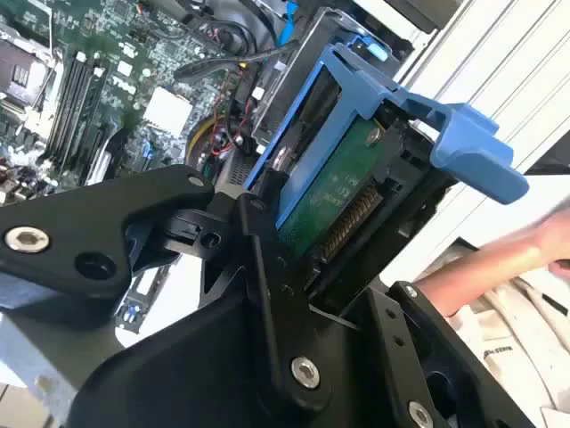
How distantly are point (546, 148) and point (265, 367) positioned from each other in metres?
0.537

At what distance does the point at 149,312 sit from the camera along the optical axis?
1.497 feet

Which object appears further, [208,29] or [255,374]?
[208,29]

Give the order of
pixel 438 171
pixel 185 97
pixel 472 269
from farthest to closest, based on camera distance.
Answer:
pixel 472 269, pixel 185 97, pixel 438 171

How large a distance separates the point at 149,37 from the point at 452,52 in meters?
0.338

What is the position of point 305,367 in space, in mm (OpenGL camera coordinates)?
(4, -29, -67)

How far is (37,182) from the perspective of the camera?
0.459 metres

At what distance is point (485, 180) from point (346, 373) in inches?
2.17

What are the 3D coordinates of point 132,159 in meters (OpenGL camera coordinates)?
(-0.193, 0.068, -0.448)

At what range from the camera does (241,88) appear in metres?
0.362

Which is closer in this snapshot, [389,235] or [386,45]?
[389,235]

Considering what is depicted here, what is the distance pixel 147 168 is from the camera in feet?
1.481

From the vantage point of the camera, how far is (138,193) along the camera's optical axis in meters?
0.092

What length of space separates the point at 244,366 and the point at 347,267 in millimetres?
48

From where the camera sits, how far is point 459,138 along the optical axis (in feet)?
0.267

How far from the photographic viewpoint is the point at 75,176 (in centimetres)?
44.6

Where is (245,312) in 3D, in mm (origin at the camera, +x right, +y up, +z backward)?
(-9, -23, -80)

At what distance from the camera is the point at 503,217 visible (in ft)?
2.011

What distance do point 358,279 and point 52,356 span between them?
3.09 inches

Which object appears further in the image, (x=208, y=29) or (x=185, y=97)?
(x=185, y=97)

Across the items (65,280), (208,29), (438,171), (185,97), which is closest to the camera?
(65,280)

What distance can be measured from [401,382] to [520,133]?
1.578ft

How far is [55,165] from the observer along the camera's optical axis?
43.9 centimetres
